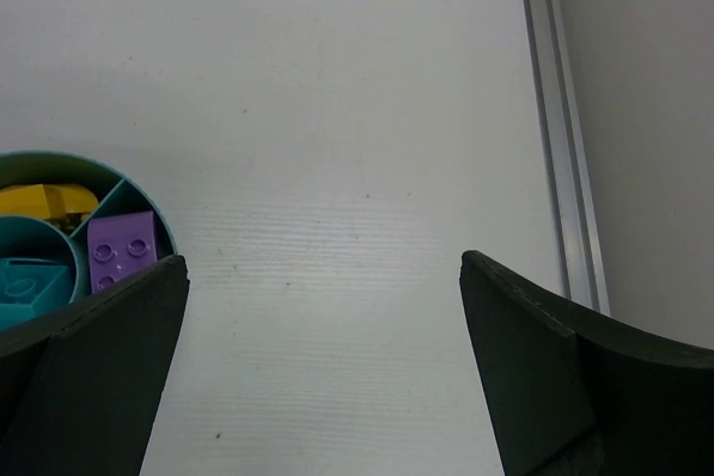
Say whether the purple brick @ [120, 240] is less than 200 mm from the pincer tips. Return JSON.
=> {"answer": true}
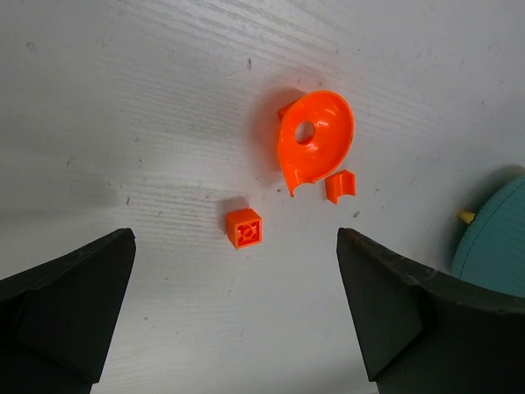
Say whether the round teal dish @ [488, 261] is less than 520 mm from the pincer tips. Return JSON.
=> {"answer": true}
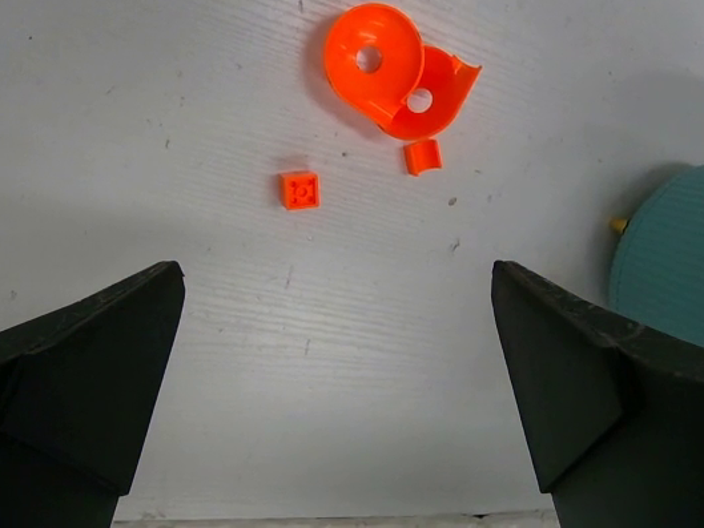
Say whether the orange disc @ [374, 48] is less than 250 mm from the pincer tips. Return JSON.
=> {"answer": true}
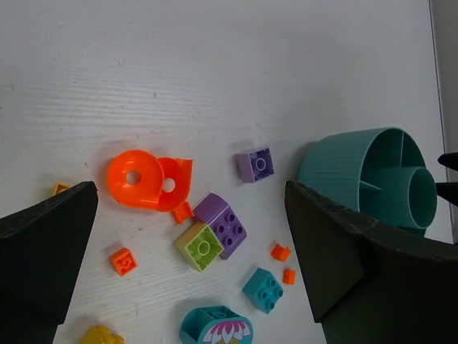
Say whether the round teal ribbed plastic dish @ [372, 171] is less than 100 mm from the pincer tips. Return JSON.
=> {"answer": false}
